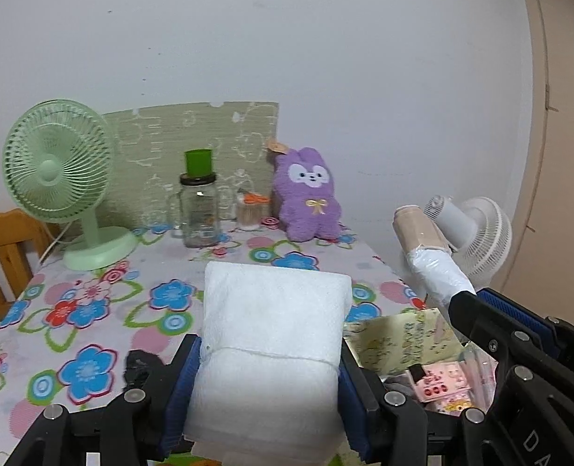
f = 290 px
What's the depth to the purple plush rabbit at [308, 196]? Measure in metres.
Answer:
Its depth is about 0.59 m.
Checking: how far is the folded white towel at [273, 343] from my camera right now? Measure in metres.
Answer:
Around 0.09 m.
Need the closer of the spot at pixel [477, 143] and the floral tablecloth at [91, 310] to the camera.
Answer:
The closer one is the floral tablecloth at [91, 310].
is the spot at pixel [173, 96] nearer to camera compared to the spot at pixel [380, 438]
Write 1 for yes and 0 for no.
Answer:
0
